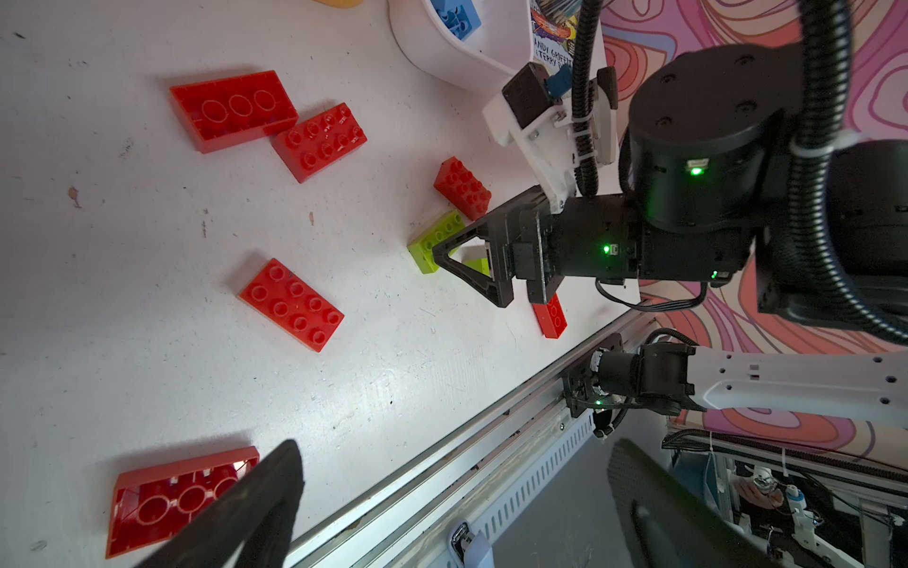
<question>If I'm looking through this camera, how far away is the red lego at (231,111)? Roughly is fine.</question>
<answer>About 21 cm.</answer>
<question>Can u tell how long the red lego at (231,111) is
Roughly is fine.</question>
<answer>About 7 cm.</answer>
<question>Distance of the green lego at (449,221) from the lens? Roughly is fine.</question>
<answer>About 32 cm.</answer>
